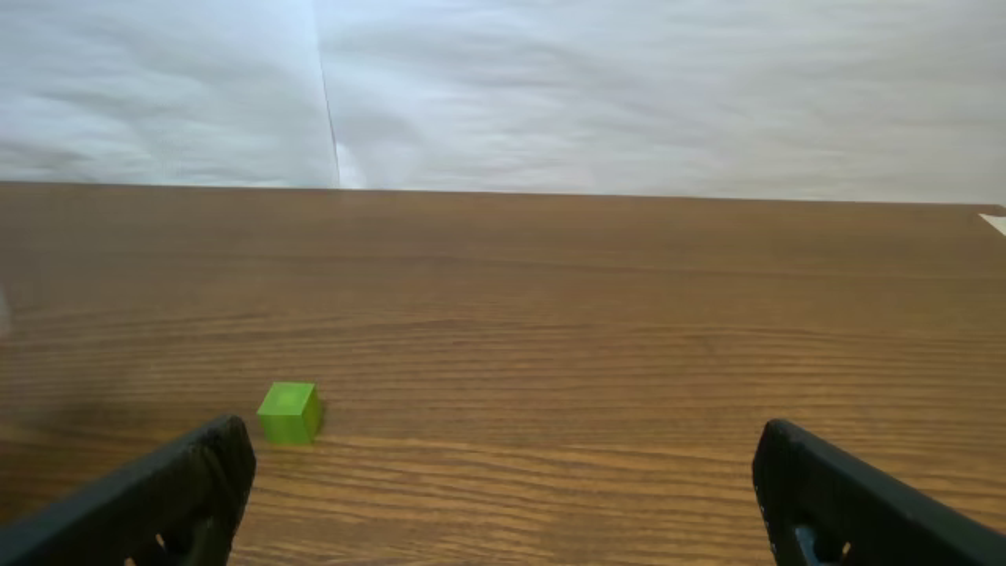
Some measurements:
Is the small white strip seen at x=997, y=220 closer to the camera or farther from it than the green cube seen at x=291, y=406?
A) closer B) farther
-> B
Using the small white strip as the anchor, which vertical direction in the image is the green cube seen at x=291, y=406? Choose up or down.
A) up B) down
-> B
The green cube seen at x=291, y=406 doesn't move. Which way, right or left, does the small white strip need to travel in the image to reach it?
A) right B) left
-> B
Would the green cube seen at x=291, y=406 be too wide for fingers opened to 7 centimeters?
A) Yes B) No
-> B
